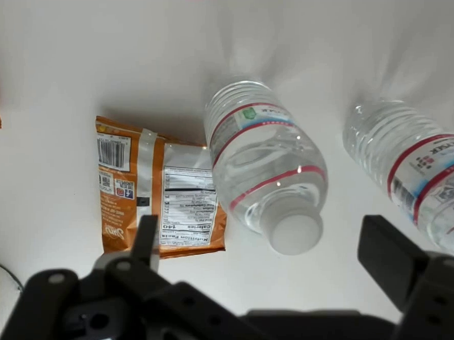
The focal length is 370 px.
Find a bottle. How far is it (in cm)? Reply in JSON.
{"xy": [443, 179], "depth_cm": 23.2}
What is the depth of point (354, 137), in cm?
33.5
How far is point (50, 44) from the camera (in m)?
0.315
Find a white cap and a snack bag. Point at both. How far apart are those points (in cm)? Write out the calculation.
White cap: at (291, 219), depth: about 17.1 cm
Snack bag: at (155, 167), depth: about 33.5 cm
Difference in the image plane: about 8.4 cm
Depth difference = 33.5 - 17.1 = 16.4 cm
Straight-line distance = sqrt(difference in the image plane^2 + depth difference^2) = sqrt(8.4^2 + 16.4^2) = 18.4 cm
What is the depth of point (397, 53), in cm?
32.5
